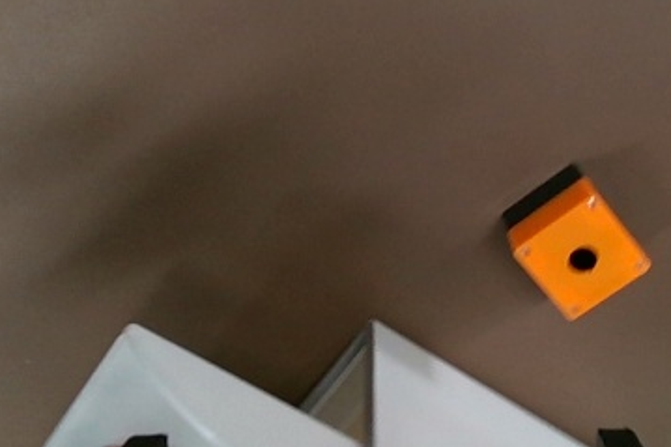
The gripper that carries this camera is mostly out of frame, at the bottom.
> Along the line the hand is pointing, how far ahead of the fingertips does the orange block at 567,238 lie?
Approx. 35.5 centimetres.
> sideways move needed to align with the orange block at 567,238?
Looks like 11.1 centimetres right.
